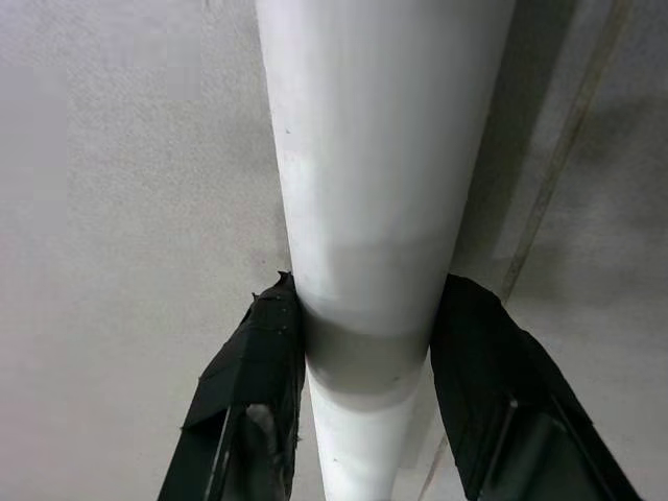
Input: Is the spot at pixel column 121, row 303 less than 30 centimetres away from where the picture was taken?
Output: Yes
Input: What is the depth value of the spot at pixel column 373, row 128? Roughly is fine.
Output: Approx. 6 centimetres
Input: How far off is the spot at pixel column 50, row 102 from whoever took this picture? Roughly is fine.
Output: Approx. 9 centimetres
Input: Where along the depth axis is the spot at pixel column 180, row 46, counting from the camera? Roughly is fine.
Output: Approx. 8 centimetres
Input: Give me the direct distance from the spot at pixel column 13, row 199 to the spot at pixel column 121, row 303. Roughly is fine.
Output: Approx. 4 centimetres
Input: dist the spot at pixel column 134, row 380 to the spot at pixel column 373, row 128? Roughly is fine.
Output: Approx. 14 centimetres
